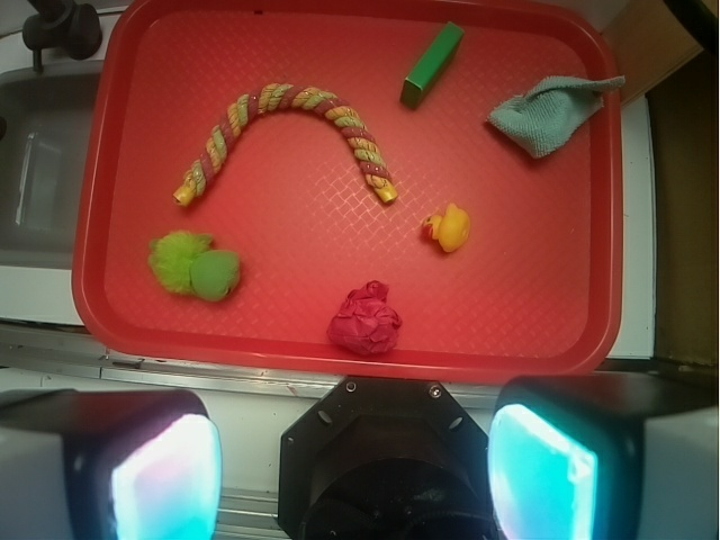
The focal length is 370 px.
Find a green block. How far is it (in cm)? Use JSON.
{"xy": [433, 63], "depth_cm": 27.2}
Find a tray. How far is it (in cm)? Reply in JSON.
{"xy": [339, 360], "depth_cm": 27.0}
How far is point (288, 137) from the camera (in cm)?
29.2
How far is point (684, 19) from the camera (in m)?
0.208
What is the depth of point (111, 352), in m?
0.289
